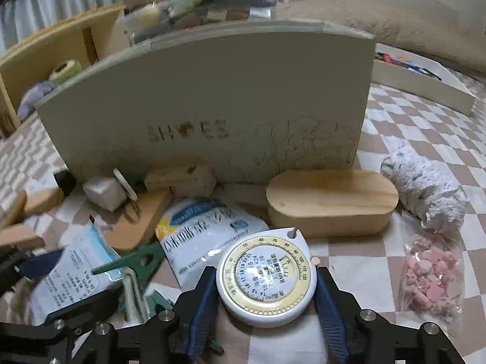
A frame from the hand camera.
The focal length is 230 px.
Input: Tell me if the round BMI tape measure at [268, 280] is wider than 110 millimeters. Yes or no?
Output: No
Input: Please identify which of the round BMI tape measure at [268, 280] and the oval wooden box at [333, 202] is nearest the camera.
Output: The round BMI tape measure
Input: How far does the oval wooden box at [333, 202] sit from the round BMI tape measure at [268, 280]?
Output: 64 millimeters
